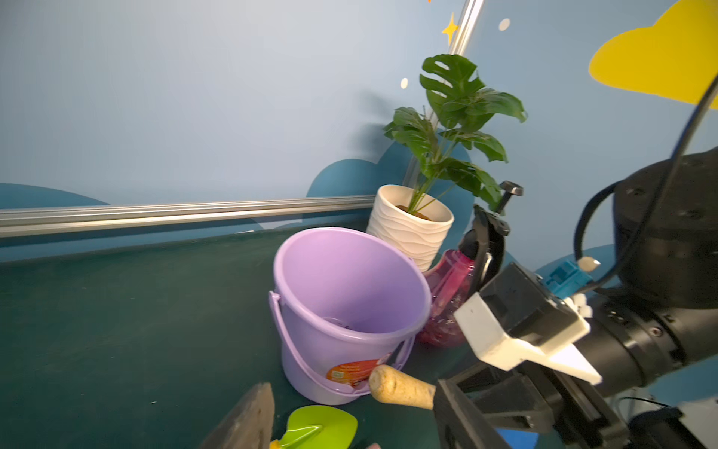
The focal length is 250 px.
<question>How far the fingers are from the lime-green trowel near (320,426) in millimeters? Leave out the unit.</question>
<answer>276</answer>
<question>Depth to the lilac bucket near (350,303), please. Give it in millimeters. Leave out the unit.</question>
<answer>447</answer>
<question>How far is the lilac bucket near (350,303) laterally from where the fingertips are in millimeters?</question>
<answer>7 to the left</answer>
